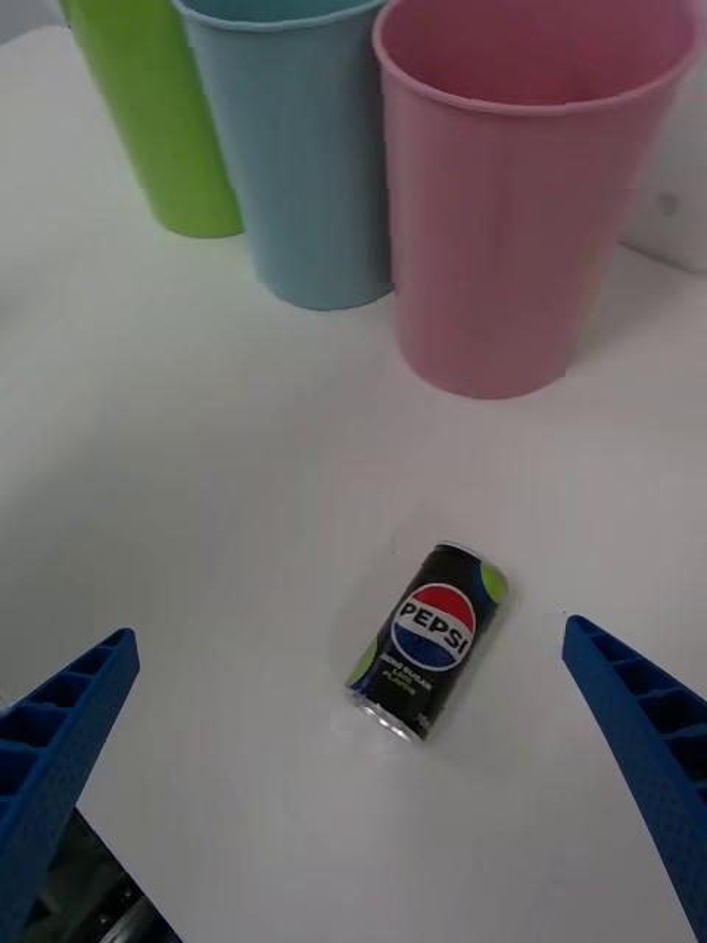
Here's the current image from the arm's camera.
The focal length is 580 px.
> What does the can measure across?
49 millimetres
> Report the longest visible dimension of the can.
104 millimetres
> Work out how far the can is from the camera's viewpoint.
312 millimetres
